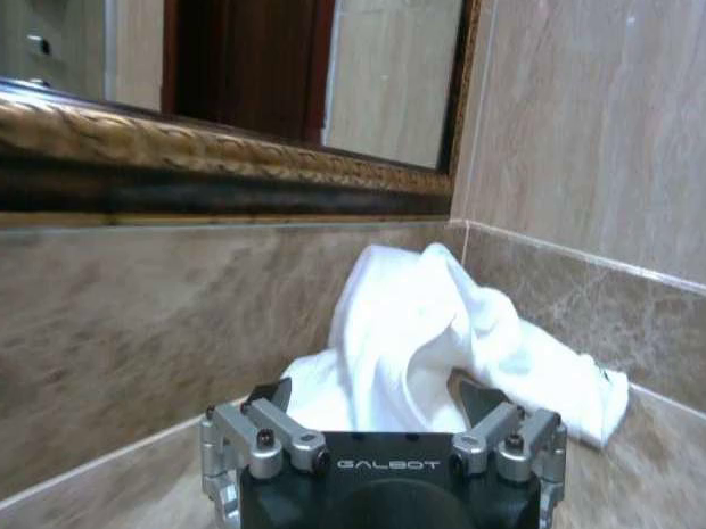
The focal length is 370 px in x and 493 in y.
Operator: Estimate the distance between the camera and pixel (483, 21). No need to be exact.
Robot: roughly 25 inches
Operator: Give me the range from the camera to the crumpled towel near (444, 338). No need to be exact.
Robot: roughly 13 inches
Operator: So how far away from us is pixel (615, 313) in this picture? No need to be exact.
Robot: roughly 20 inches
Operator: how far away is pixel (277, 368) from the camera in this shot
No need to be exact.
Robot: roughly 14 inches
Operator: What's the camera's distance to pixel (566, 15)? No need to be exact.
Robot: roughly 22 inches
Operator: What is the depth value of pixel (57, 33)? No need to be exact.
Robot: roughly 73 inches
